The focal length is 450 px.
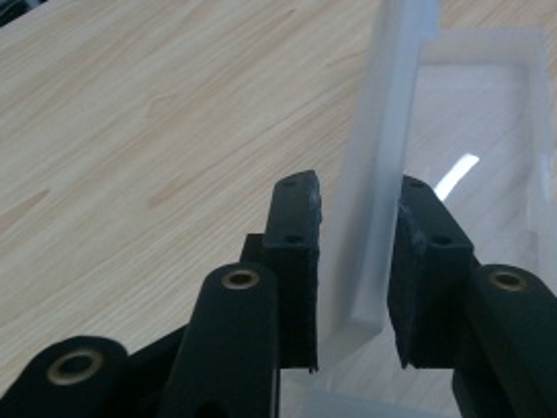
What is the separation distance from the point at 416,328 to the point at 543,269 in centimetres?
10.1

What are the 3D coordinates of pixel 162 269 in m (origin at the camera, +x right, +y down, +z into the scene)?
(-0.049, 0.026, 0.194)

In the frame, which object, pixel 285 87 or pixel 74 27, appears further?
pixel 74 27

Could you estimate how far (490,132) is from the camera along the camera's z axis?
0.620 ft

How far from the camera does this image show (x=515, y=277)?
72 millimetres

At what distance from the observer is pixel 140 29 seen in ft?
1.000

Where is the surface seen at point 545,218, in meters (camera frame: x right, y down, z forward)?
(0.102, 0.004, 0.162)

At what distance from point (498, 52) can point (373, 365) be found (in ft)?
0.521

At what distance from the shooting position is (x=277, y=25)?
0.885 ft

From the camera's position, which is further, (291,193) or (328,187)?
(328,187)

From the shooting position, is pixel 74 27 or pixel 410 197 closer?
pixel 410 197

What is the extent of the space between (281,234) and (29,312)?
16.5 cm

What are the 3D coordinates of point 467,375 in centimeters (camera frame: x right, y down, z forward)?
(3.2, 2.8, 7.3)

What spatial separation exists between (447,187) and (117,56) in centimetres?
22.6

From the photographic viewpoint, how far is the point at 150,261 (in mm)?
198

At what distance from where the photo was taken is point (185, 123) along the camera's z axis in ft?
0.791

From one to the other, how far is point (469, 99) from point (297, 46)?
10.4cm

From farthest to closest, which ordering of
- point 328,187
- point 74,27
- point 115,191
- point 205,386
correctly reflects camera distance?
point 74,27
point 115,191
point 328,187
point 205,386

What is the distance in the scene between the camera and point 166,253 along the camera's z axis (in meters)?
0.199

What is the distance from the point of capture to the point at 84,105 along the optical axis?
27.2 centimetres

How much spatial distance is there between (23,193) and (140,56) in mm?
109

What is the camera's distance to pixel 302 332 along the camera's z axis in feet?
0.264

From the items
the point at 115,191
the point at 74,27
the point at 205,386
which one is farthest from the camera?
the point at 74,27
